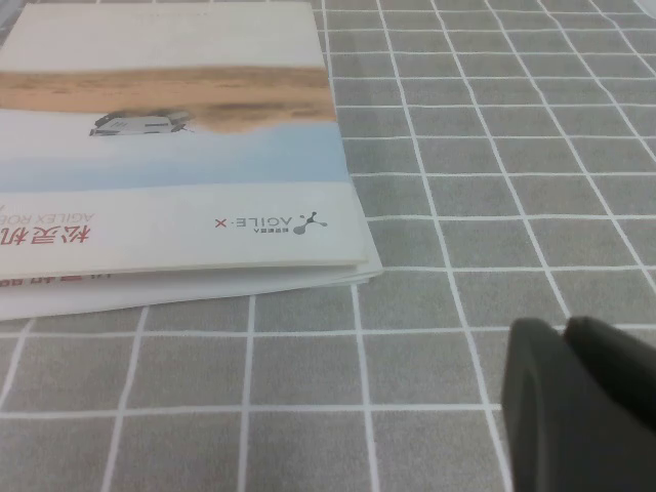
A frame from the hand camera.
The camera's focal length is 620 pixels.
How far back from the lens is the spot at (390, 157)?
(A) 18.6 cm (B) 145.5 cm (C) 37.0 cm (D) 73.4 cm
(C)

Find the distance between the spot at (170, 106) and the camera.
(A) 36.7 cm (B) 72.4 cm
(A)

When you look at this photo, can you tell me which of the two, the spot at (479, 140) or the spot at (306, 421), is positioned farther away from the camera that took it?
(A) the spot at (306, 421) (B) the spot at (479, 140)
(B)

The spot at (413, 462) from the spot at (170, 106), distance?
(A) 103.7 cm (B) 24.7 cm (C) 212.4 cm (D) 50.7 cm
(B)

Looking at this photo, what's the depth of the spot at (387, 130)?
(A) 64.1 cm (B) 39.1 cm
(B)

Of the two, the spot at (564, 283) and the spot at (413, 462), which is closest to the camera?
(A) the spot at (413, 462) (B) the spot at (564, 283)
(A)

